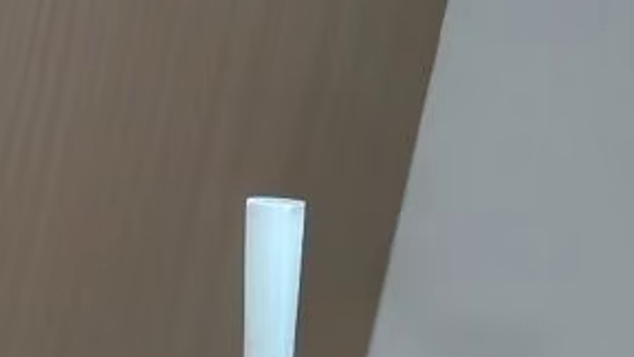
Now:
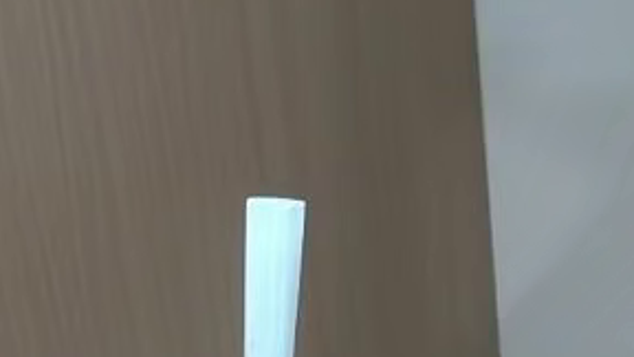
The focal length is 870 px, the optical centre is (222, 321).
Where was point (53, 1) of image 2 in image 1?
[43, 40]
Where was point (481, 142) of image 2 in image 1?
[369, 332]
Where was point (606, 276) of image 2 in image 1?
out of view
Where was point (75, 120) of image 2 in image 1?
[20, 163]
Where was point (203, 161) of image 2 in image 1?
[125, 254]
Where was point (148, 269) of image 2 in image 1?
[34, 341]
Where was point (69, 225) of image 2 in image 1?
out of view
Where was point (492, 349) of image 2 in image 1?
out of view
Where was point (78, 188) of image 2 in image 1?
out of view
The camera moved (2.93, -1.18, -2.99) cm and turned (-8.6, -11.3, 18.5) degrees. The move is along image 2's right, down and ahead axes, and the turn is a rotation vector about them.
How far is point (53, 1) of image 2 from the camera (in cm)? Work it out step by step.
In image 1: (43, 40)
Lens distortion: small
With the camera's turn undone = (43, 40) rotated by (8.6, 11.3, -18.5) degrees = (107, -52)
Shift in x = 107 - 53 = 54 px
Pixels from centre = 107 - 222 = -115 px
Depth = (focal length × move right - pixels from centre × move ahead) / shift = (870 × 2.93 - (-115) × (-2.99)) / 54 = (2549.1 - 343.85) / 54 = 2205.25 / 54 = 40.8 cm
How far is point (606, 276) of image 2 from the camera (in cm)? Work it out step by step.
In image 1: out of view, so can't triangulate
Depth ≈ 72.8 cm
